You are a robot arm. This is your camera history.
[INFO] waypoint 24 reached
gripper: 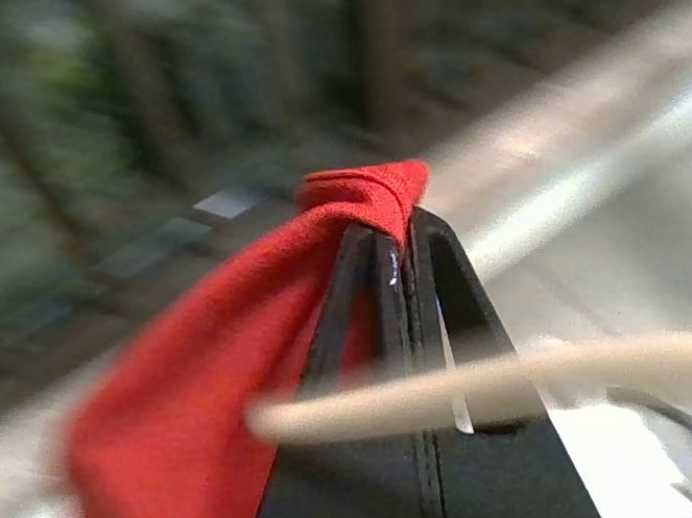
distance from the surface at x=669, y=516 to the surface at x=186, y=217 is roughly 58.1 cm
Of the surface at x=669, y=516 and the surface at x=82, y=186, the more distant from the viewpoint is the surface at x=82, y=186.
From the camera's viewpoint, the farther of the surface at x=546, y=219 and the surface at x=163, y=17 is the surface at x=546, y=219.
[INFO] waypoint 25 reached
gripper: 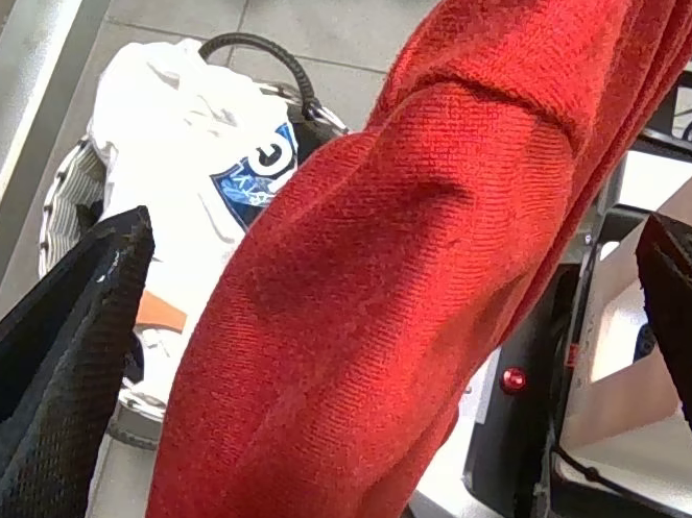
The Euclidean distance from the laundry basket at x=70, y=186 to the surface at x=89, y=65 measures 52.0 cm.
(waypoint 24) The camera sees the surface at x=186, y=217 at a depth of 80.6 cm.
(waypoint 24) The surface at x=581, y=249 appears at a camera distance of 119.2 cm.
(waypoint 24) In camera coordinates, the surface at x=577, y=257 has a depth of 118.1 cm.
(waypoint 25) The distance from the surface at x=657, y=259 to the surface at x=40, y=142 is 112.1 cm.
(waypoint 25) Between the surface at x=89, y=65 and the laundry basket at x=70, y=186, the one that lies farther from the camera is the surface at x=89, y=65.
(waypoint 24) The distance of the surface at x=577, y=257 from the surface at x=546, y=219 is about 13.1 cm.
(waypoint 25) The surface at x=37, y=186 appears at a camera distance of 109.0 cm.
